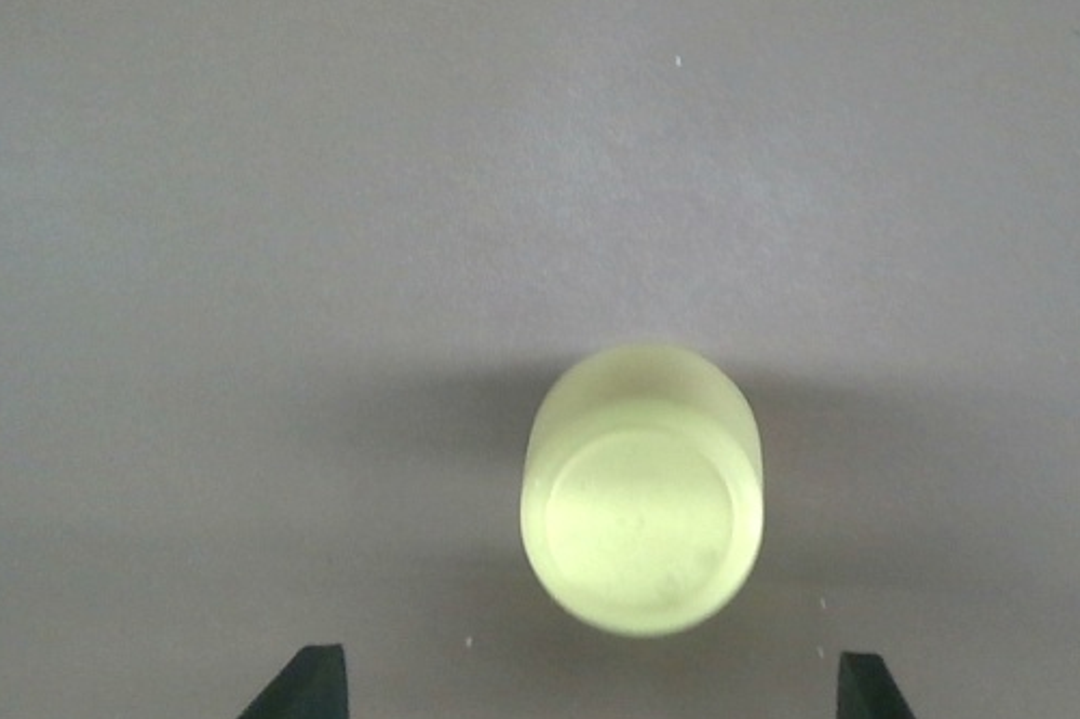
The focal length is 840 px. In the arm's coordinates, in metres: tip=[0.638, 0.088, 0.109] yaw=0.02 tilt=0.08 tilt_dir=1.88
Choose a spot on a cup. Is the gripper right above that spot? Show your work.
Cup: pixel (642, 514)
Spot straight below the gripper: (610, 621)
Gap right in the image ~ 0.008 m
Gap up in the image ~ 0.026 m
Image right, in the arm's axes = (cos(yaw), sin(yaw)) = (cos(0.02), sin(0.02)) = (1.000, 0.020)
Image up, in the arm's axes = (-sin(yaw), cos(yaw)) = (-0.020, 1.000)
Move = gap right * image right + gap up * image up = 0.008 * (1.000, 0.020) + 0.026 * (-0.020, 1.000) = (0.007, 0.026) m
Target = tip + move = (0.638, 0.088) + (0.007, 0.026) = (0.645, 0.114) m
Length of the move = sqrt(0.007**2 + 0.026**2) = 0.027 m
Lined up (within 0.02 m)? 0.027 >= 0.02, so no
